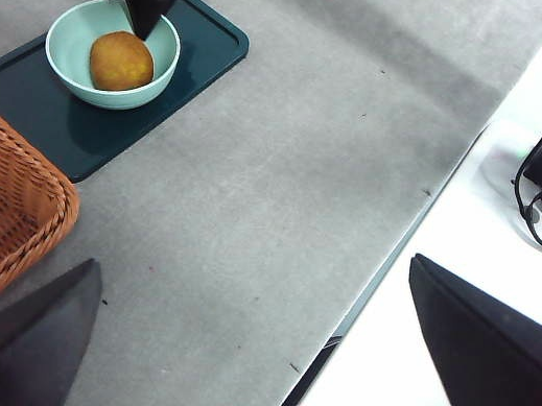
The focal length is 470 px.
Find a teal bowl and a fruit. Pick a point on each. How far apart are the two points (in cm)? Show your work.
Teal bowl: at (90, 20), depth ≈ 47.3 cm
Fruit: at (120, 58), depth ≈ 45.2 cm
Offset across the image ≈ 5.6 cm
Depth offset = 47.3 - 45.2 = 2.1 cm
Straight-line distance = √(offset across the image² + depth offset²) = √(5.6² + 2.1²) = 6.0 cm
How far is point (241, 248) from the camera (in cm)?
41.8
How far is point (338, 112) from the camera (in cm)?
51.9
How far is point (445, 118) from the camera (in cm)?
53.8
